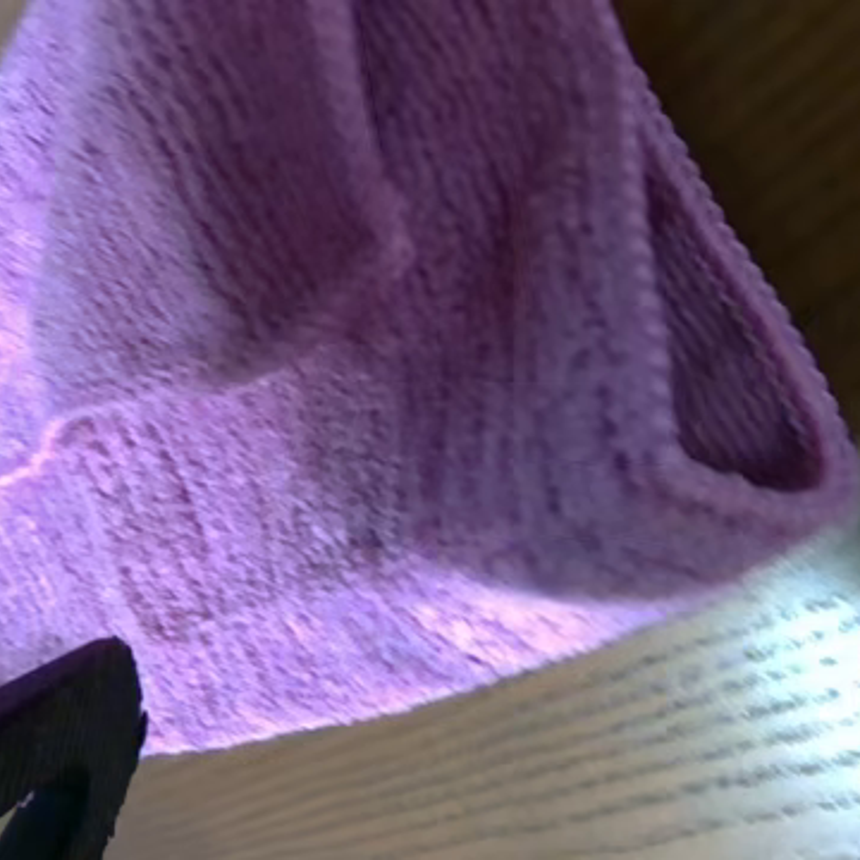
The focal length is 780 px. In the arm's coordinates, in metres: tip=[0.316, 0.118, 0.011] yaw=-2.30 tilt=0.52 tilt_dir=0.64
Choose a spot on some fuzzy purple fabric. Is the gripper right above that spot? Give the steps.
Fuzzy purple fabric: at (309, 392)
Where the gripper would land: (587, 615)
Error right in the image ≈ -0.042 m
Error up in the image ≈ 0.031 m
Image right, in the arm's axes = (cos(yaw), sin(yaw)) = (cos(-2.30), sin(-2.30)) = (-0.666, -0.746)
Image up, in the arm's axes = (-sin(yaw), cos(yaw)) = (0.746, -0.666)
Move = error right × image right + error up × image up = -0.042 × (-0.666, -0.746) + 0.031 × (0.746, -0.666) = (0.051, 0.011) m
Goal = tip + move = (0.316, 0.118) + (0.051, 0.011) = (0.367, 0.129) m
Distance to move = √(0.051² + 0.011²) = 0.052 m
Lined up (within 0.02 m)? 0.052 ≥ 0.02, so no
